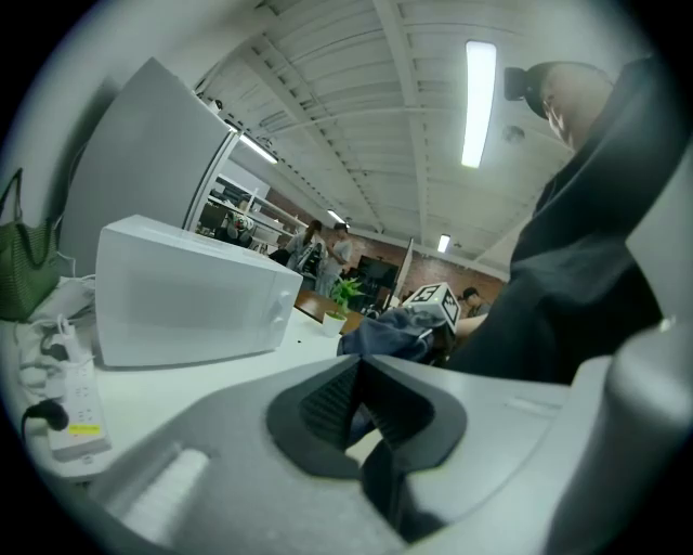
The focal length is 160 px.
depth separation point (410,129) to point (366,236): 322 centimetres
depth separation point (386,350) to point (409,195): 276 centimetres
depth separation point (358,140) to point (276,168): 111 centimetres
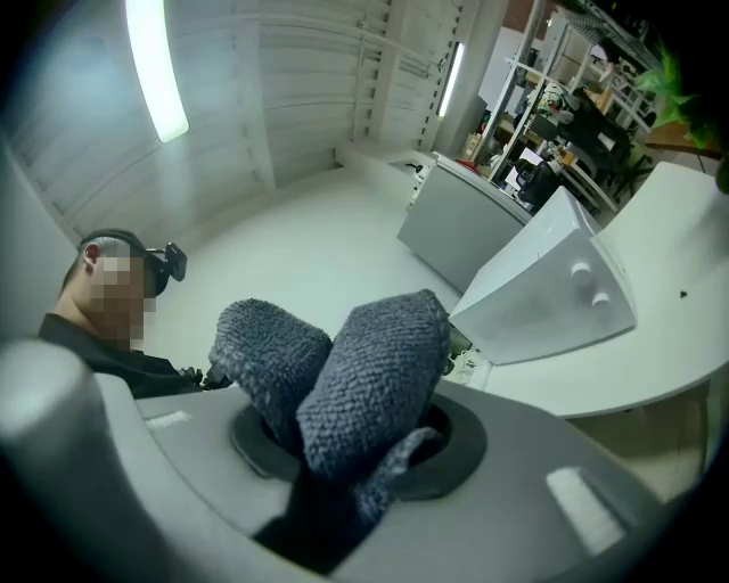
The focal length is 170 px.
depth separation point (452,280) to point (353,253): 20 centimetres
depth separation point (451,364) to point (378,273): 33 centimetres
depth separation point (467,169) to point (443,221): 20 centimetres
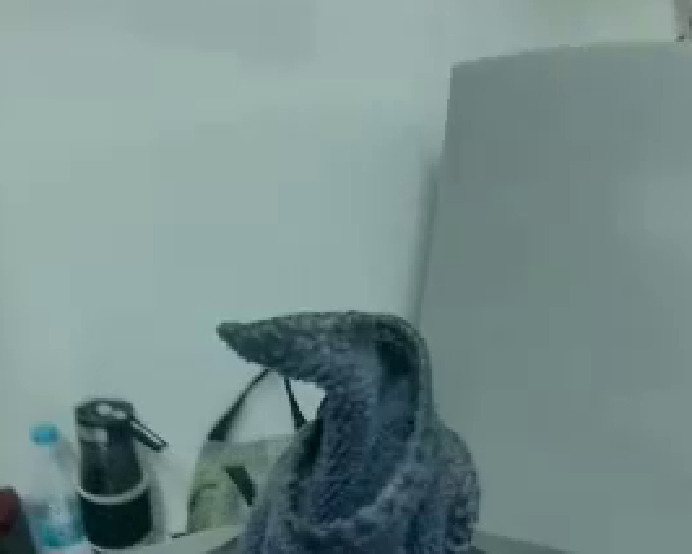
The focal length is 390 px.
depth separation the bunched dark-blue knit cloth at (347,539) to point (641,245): 29 centimetres
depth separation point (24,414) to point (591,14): 49 centimetres
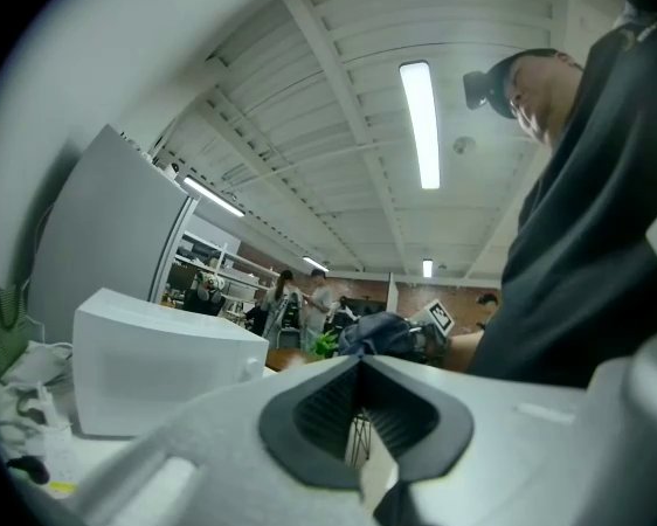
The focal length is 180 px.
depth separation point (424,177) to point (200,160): 100 centimetres
